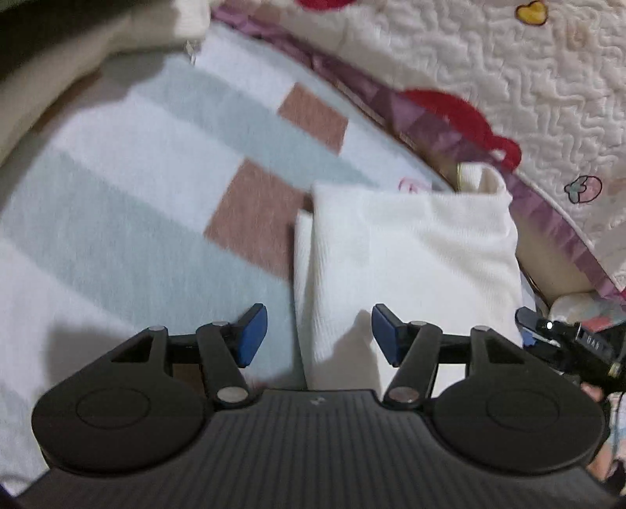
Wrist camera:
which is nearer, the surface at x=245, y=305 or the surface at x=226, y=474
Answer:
The surface at x=226, y=474
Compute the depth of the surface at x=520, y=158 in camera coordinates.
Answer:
312 mm
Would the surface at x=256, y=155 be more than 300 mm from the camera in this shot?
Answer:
No
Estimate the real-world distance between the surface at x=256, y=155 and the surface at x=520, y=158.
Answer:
341 mm
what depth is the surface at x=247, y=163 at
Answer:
194 mm
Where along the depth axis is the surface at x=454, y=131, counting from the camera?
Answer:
317 mm
